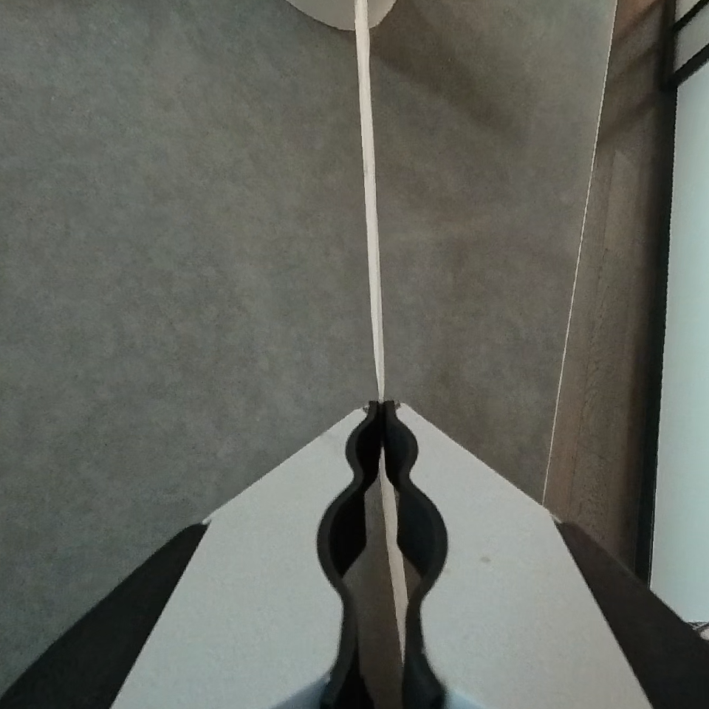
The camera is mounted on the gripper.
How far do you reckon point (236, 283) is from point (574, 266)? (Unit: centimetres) 14.8 centimetres
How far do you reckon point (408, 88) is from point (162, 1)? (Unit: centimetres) 8.6 centimetres
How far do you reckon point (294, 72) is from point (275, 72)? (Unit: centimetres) 0.7 centimetres
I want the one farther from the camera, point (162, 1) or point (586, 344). point (586, 344)
